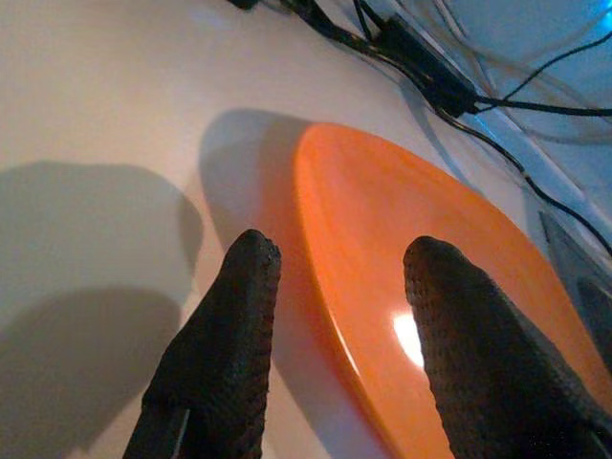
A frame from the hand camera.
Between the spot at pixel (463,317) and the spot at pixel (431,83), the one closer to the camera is the spot at pixel (463,317).
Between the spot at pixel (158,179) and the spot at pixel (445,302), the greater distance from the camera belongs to the spot at pixel (158,179).
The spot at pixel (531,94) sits 436 mm from the camera.
